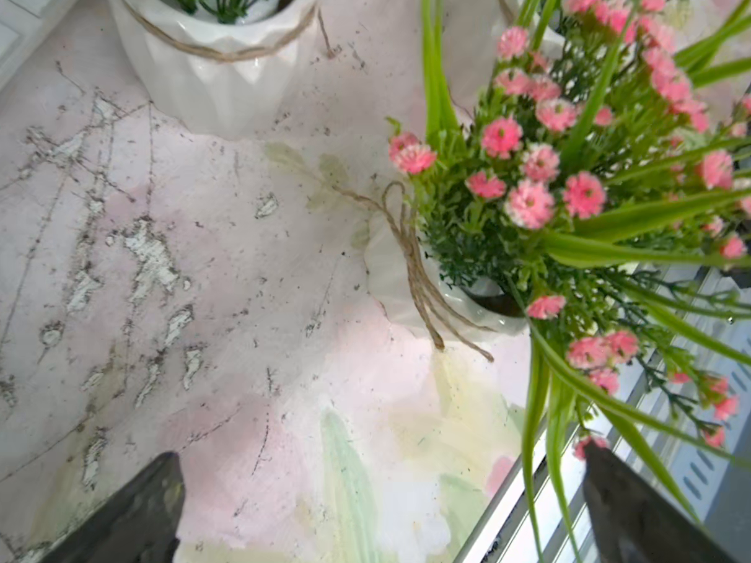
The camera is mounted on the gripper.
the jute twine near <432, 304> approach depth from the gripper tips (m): 0.084
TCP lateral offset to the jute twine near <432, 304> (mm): 20 to the right
